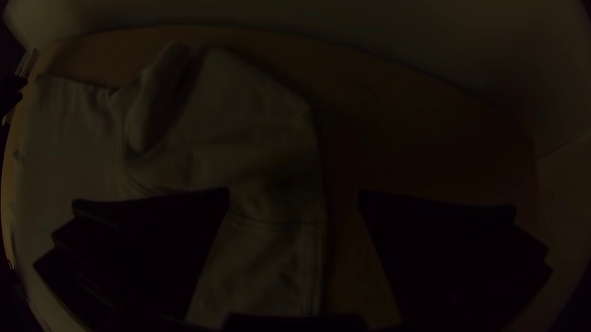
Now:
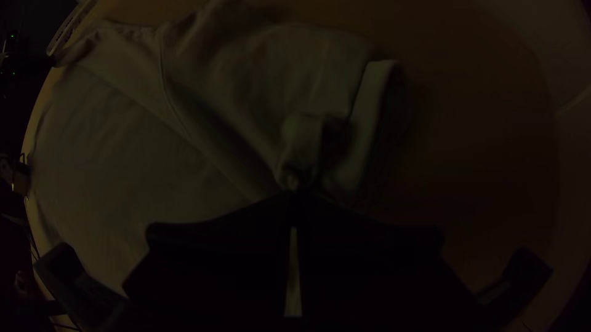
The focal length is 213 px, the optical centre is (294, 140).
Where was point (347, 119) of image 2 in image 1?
moved
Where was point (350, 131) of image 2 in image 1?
moved
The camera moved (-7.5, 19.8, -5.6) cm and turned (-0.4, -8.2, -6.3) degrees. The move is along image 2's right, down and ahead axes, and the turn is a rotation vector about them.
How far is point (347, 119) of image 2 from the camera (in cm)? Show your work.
Match in image 1: it moved, so can't triangulate
Depth ~ 11.6 cm
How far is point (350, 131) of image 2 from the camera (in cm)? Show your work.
Match in image 1: it moved, so can't triangulate
Depth ~ 11.4 cm
